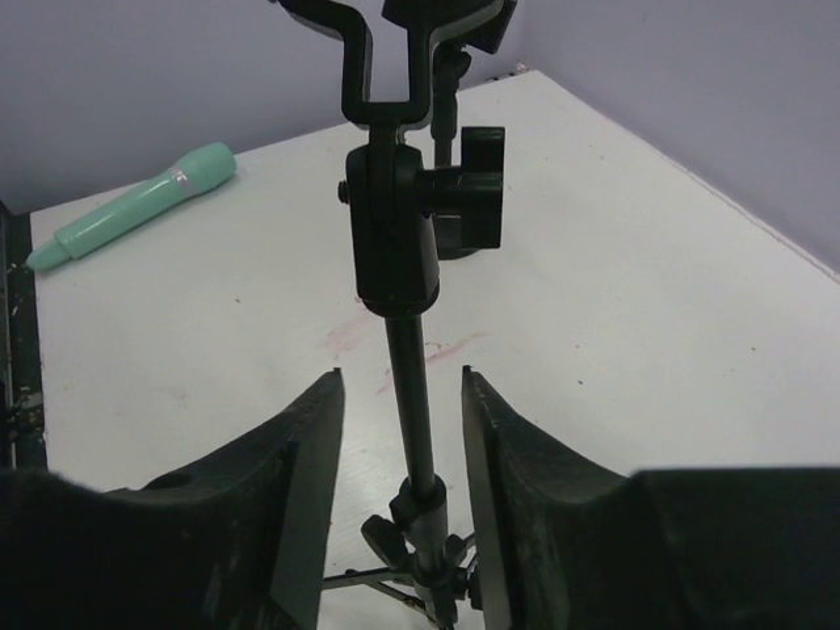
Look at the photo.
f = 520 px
(1) Compared to 0.06 meters, is the mint-green pen wider? True or false?
Solution: False.
(2) How long does the mint-green pen measure from end to end, in m?
Solution: About 0.234 meters, I think.
(3) Work out which of the mint-green pen and the tripod stand is closer to the camera.
Solution: The tripod stand, by the look of it.
(4) The mint-green pen located at (202,169) from the tripod stand located at (398,197), distance, in m?
Solution: I'd say 0.533 meters.
